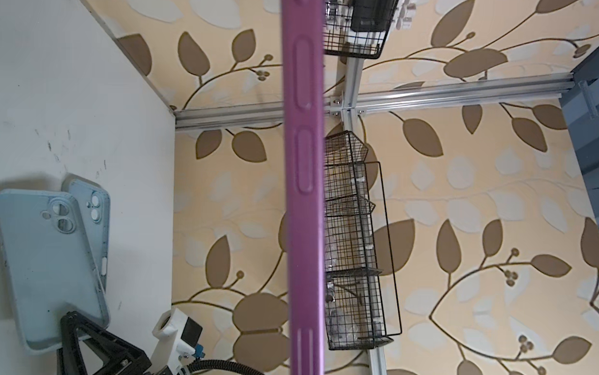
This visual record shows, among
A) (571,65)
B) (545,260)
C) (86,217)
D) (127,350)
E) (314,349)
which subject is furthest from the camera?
(571,65)

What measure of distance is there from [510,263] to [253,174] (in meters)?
0.61

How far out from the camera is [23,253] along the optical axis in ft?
1.05

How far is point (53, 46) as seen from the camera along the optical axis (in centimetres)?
41.6

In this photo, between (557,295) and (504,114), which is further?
(504,114)

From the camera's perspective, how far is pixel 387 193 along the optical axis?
0.74 meters

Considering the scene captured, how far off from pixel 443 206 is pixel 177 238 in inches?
24.13

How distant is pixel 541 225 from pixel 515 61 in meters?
0.34

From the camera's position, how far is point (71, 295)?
357mm

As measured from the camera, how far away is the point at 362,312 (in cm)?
63.7

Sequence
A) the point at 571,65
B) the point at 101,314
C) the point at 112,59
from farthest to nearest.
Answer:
the point at 571,65 → the point at 112,59 → the point at 101,314

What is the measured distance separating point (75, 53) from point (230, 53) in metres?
0.26

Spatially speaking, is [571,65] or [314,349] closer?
[314,349]

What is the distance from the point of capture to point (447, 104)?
80.1 centimetres

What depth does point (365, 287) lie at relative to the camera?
25.76 inches

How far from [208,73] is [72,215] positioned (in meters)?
0.40

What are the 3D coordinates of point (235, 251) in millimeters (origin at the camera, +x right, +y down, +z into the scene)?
(-144, 138, 733)

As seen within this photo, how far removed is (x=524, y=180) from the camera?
0.73 meters

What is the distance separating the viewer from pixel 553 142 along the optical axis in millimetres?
761

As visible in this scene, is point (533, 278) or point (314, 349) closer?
point (314, 349)

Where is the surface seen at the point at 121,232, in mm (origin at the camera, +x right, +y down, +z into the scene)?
(-275, 67, 506)

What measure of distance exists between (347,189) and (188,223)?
37.6 cm

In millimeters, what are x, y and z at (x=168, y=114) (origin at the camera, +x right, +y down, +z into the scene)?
(-282, -145, 719)
